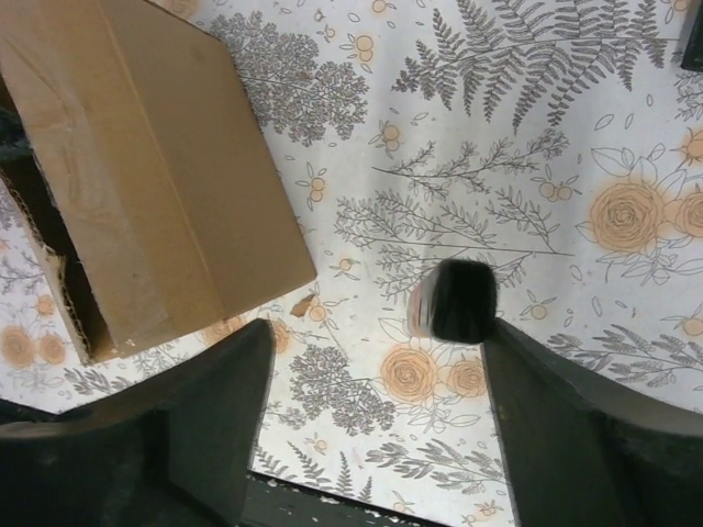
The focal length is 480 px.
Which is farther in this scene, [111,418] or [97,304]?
[97,304]

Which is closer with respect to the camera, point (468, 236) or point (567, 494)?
point (567, 494)

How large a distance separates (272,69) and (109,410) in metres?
0.297

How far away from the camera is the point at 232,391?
0.358 feet

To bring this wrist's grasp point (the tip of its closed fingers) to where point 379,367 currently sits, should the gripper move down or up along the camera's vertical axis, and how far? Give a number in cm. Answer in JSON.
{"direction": "down", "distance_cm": 5.4}

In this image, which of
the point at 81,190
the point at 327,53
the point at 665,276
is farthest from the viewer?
the point at 327,53

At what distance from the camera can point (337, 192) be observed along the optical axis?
1.077ft

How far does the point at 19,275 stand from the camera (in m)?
0.429

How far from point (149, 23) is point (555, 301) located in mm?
282

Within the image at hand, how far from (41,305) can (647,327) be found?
0.475 m

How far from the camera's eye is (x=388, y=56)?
30.5cm

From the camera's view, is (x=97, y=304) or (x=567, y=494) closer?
(x=567, y=494)

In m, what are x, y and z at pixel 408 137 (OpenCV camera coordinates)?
(0.037, -0.082, 0.308)

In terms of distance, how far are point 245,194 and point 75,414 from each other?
0.216 meters

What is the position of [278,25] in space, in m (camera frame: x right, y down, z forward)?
(-0.049, -0.161, 0.325)

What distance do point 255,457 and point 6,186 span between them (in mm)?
260

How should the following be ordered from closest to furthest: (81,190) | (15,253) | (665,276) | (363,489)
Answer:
(81,190) → (665,276) → (363,489) → (15,253)

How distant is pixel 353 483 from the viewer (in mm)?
357

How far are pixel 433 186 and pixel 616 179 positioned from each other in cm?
11.0

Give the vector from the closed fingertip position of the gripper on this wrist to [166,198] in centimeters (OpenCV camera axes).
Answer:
(-9.4, -5.0, 7.7)

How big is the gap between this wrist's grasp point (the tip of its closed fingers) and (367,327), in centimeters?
18.8

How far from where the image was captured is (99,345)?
0.224 meters

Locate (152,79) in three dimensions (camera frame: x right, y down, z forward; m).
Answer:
(-0.099, -0.092, 0.242)

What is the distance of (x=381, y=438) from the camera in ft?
1.128

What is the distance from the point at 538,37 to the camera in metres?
0.276

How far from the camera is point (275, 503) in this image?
0.380 metres

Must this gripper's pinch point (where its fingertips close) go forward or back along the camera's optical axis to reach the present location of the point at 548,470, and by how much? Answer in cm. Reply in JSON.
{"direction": "back", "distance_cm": 6.1}
